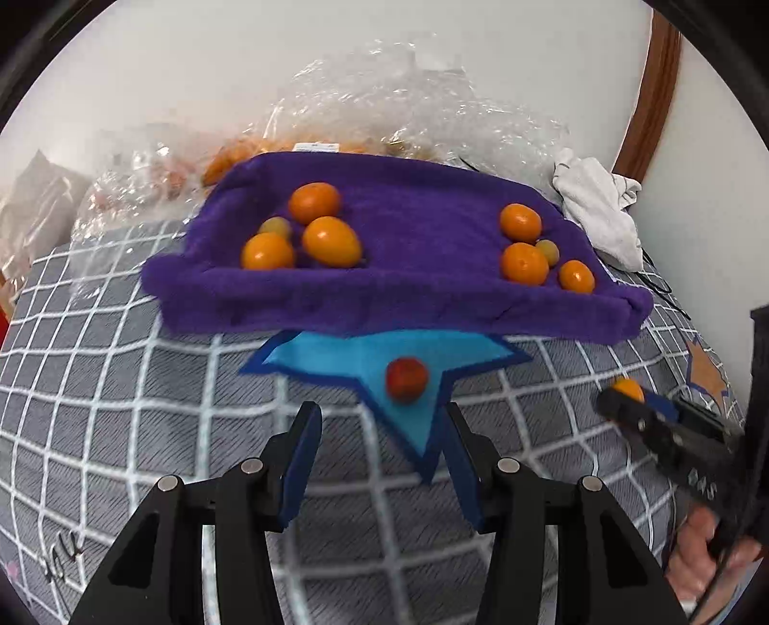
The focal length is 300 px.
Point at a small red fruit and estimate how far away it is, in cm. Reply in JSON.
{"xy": [407, 376], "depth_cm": 14.0}
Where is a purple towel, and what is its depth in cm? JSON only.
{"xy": [426, 222], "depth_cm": 25.6}
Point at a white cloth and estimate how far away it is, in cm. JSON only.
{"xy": [596, 196], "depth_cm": 28.3}
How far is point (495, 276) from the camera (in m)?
0.221
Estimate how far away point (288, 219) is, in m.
0.229
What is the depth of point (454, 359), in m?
0.171
